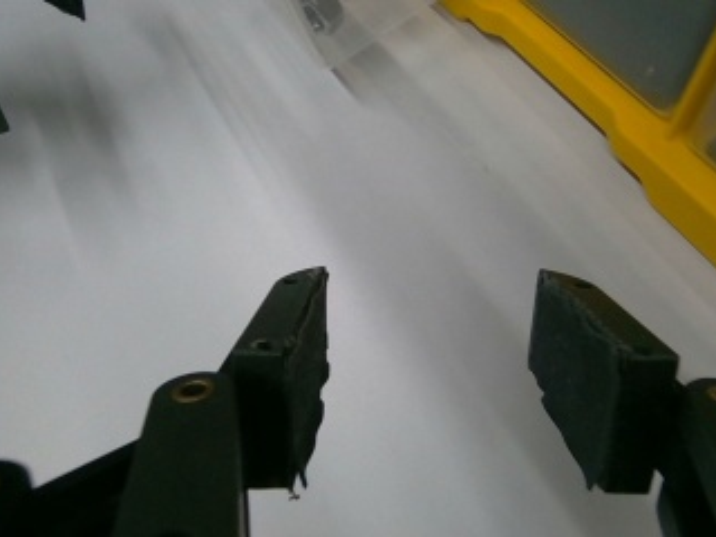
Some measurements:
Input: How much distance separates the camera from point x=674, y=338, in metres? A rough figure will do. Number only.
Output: 0.17
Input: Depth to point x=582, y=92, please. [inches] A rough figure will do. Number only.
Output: 8
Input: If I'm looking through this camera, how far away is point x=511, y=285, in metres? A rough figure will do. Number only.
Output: 0.20
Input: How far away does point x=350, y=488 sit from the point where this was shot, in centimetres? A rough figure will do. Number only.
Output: 19
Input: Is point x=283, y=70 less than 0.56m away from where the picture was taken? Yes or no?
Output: yes
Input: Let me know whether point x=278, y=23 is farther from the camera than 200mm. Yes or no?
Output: yes
